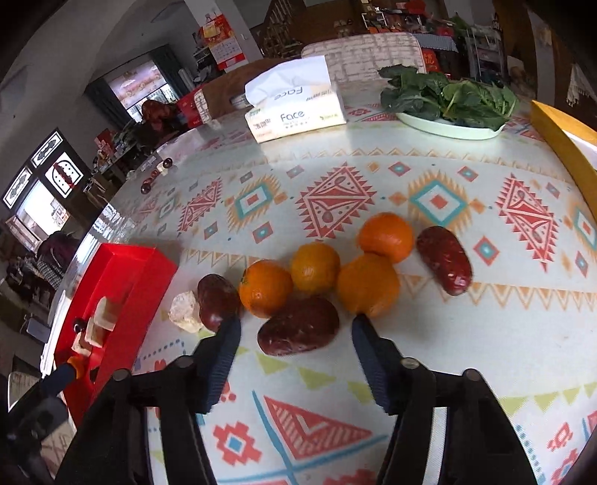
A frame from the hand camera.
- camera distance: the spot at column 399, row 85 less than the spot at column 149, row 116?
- Yes.
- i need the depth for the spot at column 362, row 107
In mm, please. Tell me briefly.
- Maybe 299 mm.
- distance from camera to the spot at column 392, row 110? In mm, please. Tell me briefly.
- Maybe 217 mm.
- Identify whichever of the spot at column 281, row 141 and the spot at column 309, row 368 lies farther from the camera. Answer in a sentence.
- The spot at column 281, row 141 sits farther back.
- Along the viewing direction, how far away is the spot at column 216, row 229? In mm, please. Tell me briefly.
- Maybe 231 mm.
